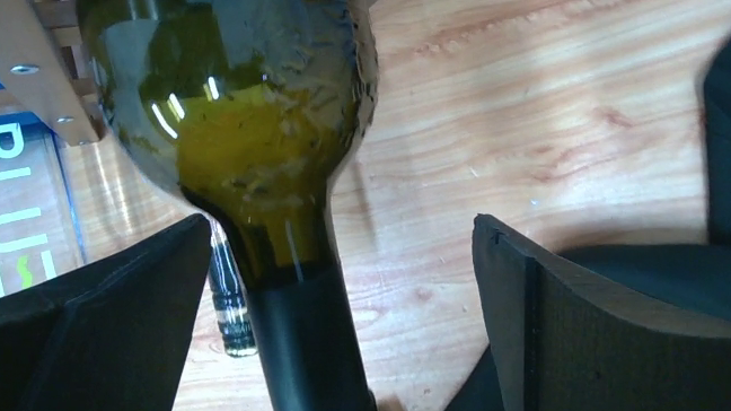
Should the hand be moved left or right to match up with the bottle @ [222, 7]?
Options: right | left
left
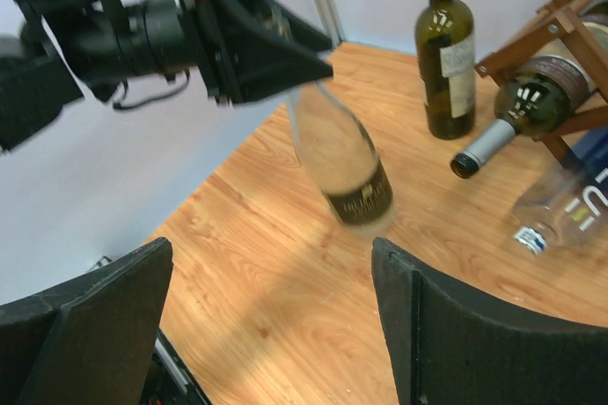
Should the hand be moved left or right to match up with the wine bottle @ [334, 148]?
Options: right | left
right
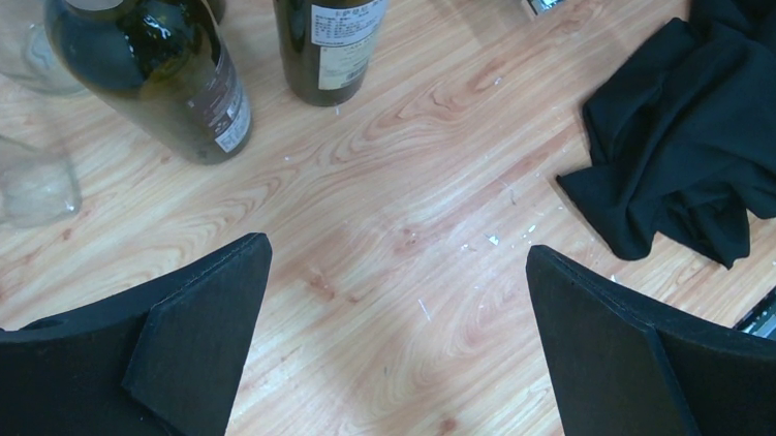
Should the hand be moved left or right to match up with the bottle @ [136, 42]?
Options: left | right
left
